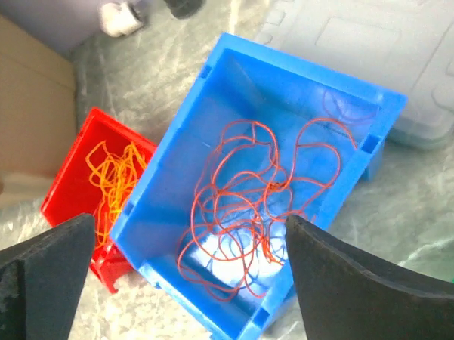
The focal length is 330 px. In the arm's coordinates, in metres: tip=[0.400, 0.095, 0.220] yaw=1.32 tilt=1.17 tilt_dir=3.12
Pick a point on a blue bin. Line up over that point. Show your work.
Blue bin: at (257, 83)
Spot straight below the gripper: (293, 242)
Offset right in the picture ≈ -0.011 m
Offset up in the picture ≈ 0.148 m
Picture right, in the arm's axes = (cos(yaw), sin(yaw)) = (cos(1.32), sin(1.32)) = (0.248, 0.969)
Picture up, in the arm's axes = (-sin(yaw), cos(yaw)) = (-0.969, 0.248)
Move = offset right * picture right + offset up * picture up = -0.011 * (0.248, 0.969) + 0.148 * (-0.969, 0.248) = (-0.146, 0.026) m
Goal = tip + move = (0.400, 0.095) + (-0.146, 0.026) = (0.254, 0.121) m
Distance to move = sqrt((-0.146)^2 + 0.026^2) = 0.148 m
Lined up before moving (within 0.02 m)? 0.148 >= 0.02, so no
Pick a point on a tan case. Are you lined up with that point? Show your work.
Tan case: at (15, 78)
Spot straight below the gripper: (293, 242)
Offset right in the picture ≈ -0.295 m
Offset up in the picture ≈ 0.196 m
Picture right, in the arm's axes = (cos(yaw), sin(yaw)) = (cos(1.32), sin(1.32)) = (0.248, 0.969)
Picture up, in the arm's axes = (-sin(yaw), cos(yaw)) = (-0.969, 0.248)
Move = offset right * picture right + offset up * picture up = -0.295 * (0.248, 0.969) + 0.196 * (-0.969, 0.248) = (-0.263, -0.237) m
Goal = tip + move = (0.400, 0.095) + (-0.263, -0.237) = (0.137, -0.142) m
Distance to move = sqrt((-0.263)^2 + (-0.237)^2) = 0.354 m
Lined up (within 0.02 m)? 0.354 >= 0.02, so no
